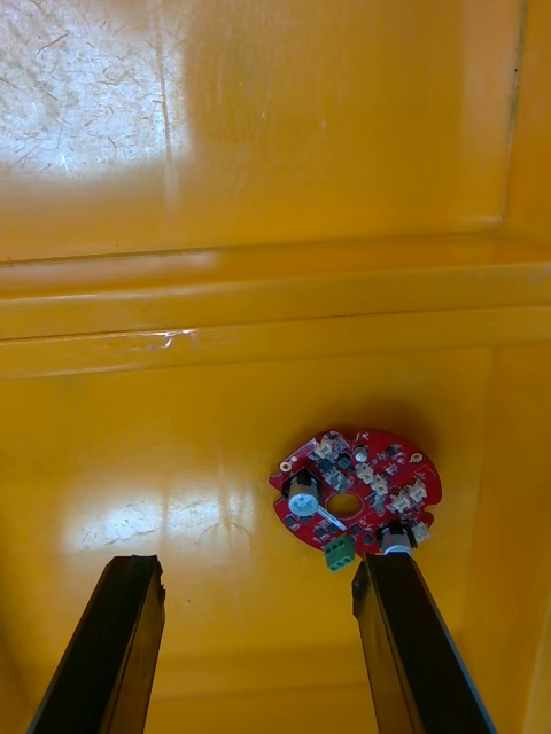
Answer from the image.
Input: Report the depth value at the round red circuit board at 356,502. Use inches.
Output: Roughly 10 inches from the viewpoint.
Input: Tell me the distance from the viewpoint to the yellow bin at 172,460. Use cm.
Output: It's 25 centimetres away.
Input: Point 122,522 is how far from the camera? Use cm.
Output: I'd say 26 centimetres.
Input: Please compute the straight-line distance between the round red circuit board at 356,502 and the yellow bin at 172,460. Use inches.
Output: Somewhere around 4 inches.
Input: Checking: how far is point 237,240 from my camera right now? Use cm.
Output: That's 21 centimetres.
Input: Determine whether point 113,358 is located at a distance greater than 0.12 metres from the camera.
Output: yes
